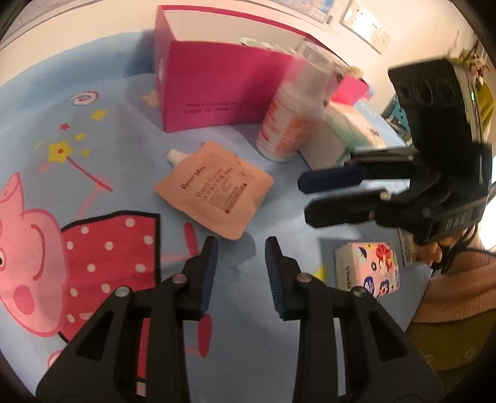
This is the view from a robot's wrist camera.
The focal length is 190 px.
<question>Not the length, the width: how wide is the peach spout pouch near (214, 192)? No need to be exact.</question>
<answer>73mm</answer>
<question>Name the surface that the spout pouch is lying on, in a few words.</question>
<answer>the blue cartoon-print sheet</answer>
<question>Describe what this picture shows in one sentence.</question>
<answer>A black gripper reaches over a blue cartoon-print sheet with a peach pouch, a white bottle, a pink box and a small patterned box on it, while another black gripper device is held at the right.</answer>
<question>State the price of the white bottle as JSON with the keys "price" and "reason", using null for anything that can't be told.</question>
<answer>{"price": null, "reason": "The photo doesn't show what the bottle cost."}</answer>
